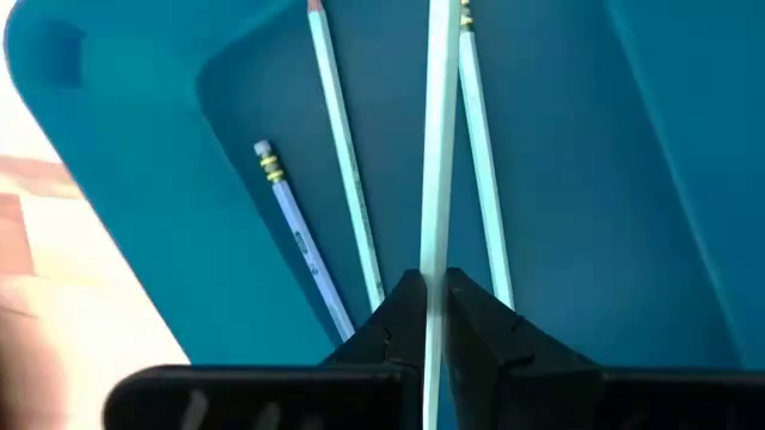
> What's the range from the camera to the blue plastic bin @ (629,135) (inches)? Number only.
5.8
